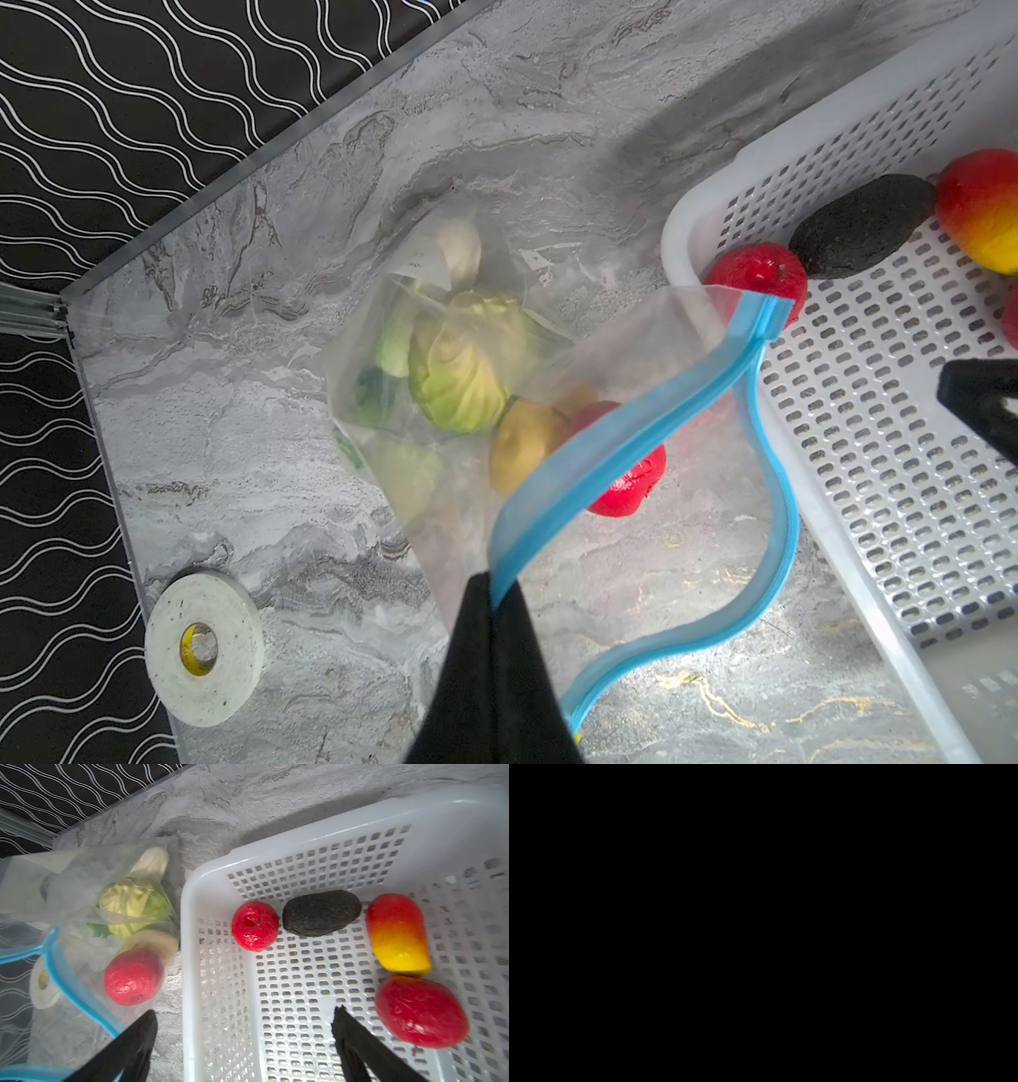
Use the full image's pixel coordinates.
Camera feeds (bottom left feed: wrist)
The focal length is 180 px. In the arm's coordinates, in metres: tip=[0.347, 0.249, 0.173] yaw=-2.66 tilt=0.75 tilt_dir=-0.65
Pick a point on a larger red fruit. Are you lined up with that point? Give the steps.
Larger red fruit: at (421, 1012)
Where the gripper would land if it went straight down: (286, 980)
Offset right in the image: about 0.117 m
Offset up in the image: about -0.011 m
Image right, in the arm's axes = (cos(yaw), sin(yaw)) = (cos(-2.66), sin(-2.66)) = (-0.886, -0.463)
Image up, in the arm's axes = (-sin(yaw), cos(yaw)) = (0.463, -0.886)
Move = offset right * image right + offset up * image up = 0.117 * (-0.886, -0.463) + (-0.011) * (0.463, -0.886) = (-0.109, -0.044) m
Goal = tip + move = (0.347, 0.249) + (-0.109, -0.044) = (0.238, 0.205) m
Distance to move = sqrt((-0.109)^2 + (-0.044)^2) = 0.118 m
Lined up (within 0.02 m)? 0.118 >= 0.02, so no
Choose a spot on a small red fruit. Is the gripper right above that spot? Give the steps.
Small red fruit: at (254, 926)
Where the gripper would land if it went straight down: (286, 980)
Offset right in the image: about -0.026 m
Offset up in the image: about 0.062 m
Image right, in the arm's axes = (cos(yaw), sin(yaw)) = (cos(-2.66), sin(-2.66)) = (-0.886, -0.463)
Image up, in the arm's axes = (-sin(yaw), cos(yaw)) = (0.463, -0.886)
Move = offset right * image right + offset up * image up = -0.026 * (-0.886, -0.463) + 0.062 * (0.463, -0.886) = (0.052, -0.043) m
Goal = tip + move = (0.347, 0.249) + (0.052, -0.043) = (0.399, 0.206) m
Distance to move = sqrt(0.052^2 + (-0.043)^2) = 0.067 m
Lined up (within 0.02 m)? 0.067 >= 0.02, so no
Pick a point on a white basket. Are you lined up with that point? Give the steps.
White basket: at (209, 1012)
Where the gripper would land if it went straight down: (286, 980)
Offset right in the image: about -0.067 m
Offset up in the image: about -0.023 m
Image right, in the arm's axes = (cos(yaw), sin(yaw)) = (cos(-2.66), sin(-2.66)) = (-0.886, -0.463)
Image up, in the arm's axes = (-sin(yaw), cos(yaw)) = (0.463, -0.886)
Move = offset right * image right + offset up * image up = -0.067 * (-0.886, -0.463) + (-0.023) * (0.463, -0.886) = (0.049, 0.051) m
Goal = tip + move = (0.347, 0.249) + (0.049, 0.051) = (0.396, 0.300) m
Distance to move = sqrt(0.049^2 + 0.051^2) = 0.071 m
Lined up (within 0.02 m)? 0.071 >= 0.02, so no
